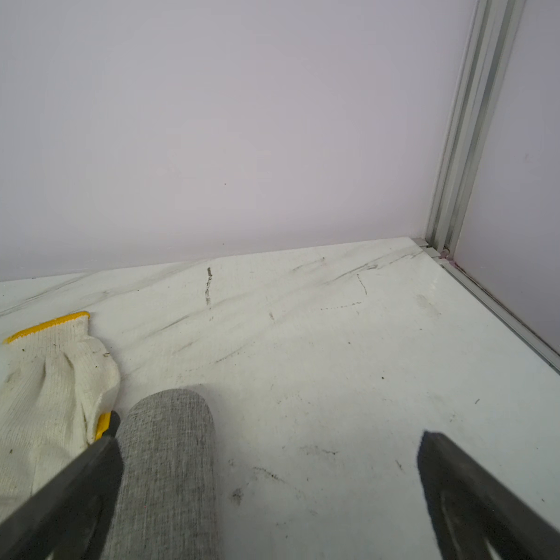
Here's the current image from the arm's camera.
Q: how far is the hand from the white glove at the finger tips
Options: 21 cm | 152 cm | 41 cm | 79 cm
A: 21 cm
